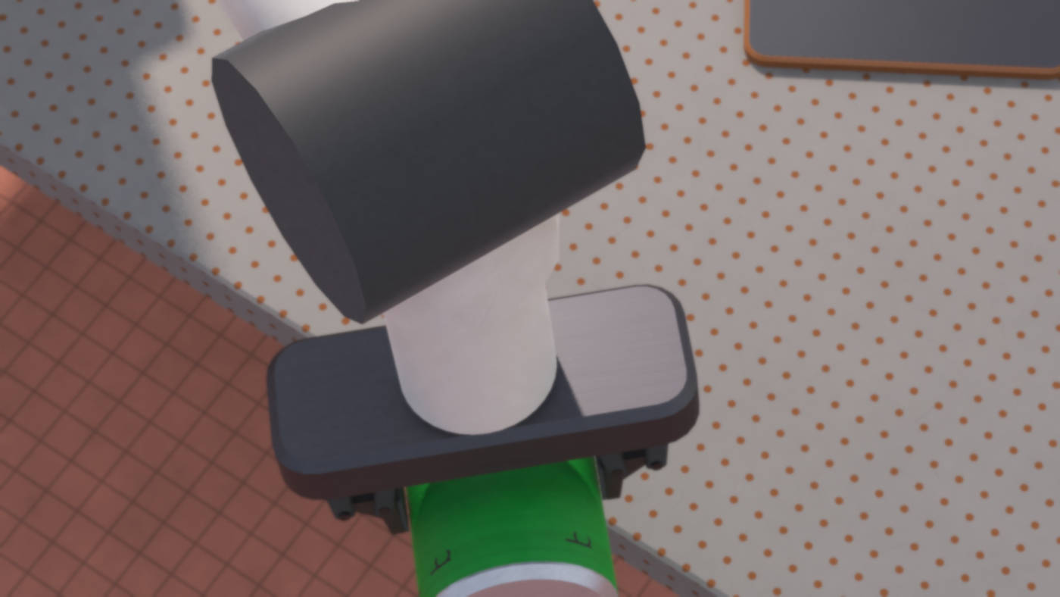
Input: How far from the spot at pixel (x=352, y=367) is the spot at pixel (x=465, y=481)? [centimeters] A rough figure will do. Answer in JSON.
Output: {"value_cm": 7}
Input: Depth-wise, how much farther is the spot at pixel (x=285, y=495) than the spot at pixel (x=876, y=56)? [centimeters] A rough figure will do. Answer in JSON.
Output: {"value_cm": 67}
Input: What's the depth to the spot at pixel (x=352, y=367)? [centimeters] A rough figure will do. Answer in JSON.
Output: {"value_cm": 101}
